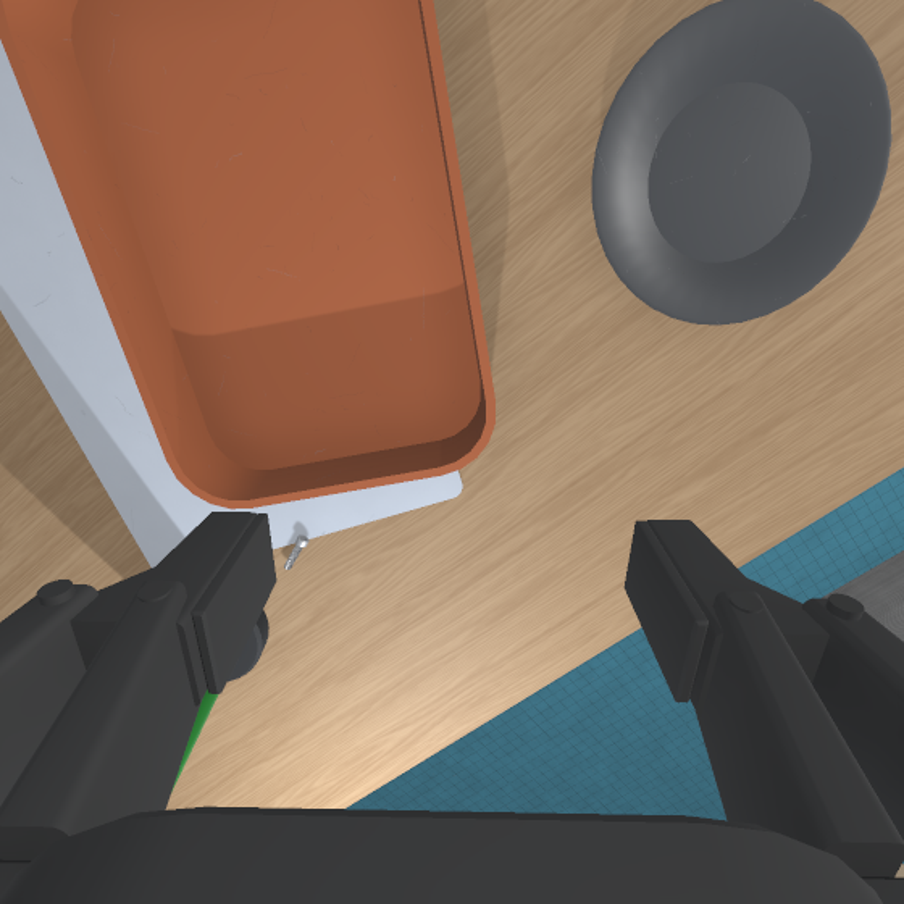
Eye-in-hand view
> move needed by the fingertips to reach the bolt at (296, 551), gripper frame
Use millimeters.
Left: 124 mm; down: 176 mm; forward: 263 mm
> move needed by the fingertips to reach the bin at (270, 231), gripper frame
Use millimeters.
Left: 118 mm; up: 55 mm; forward: 278 mm
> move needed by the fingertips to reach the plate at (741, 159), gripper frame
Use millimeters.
Right: 177 mm; up: 97 mm; forward: 287 mm
